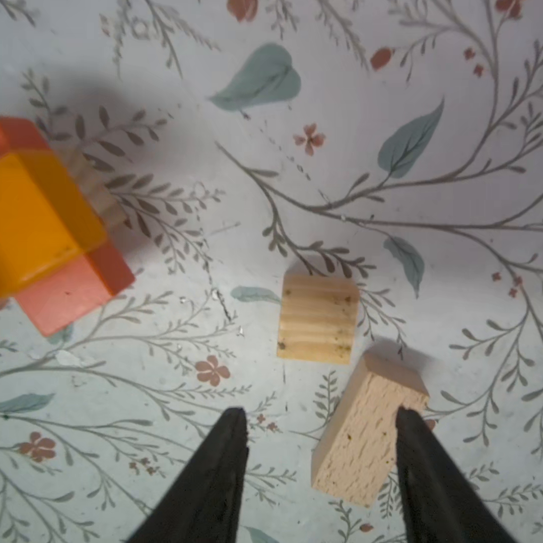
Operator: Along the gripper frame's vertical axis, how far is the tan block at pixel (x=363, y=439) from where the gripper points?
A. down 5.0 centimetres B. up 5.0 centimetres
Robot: A
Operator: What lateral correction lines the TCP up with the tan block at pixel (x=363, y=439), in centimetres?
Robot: right 1.9 centimetres
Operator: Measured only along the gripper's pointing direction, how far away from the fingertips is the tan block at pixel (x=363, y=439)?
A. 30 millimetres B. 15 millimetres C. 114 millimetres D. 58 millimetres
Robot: A
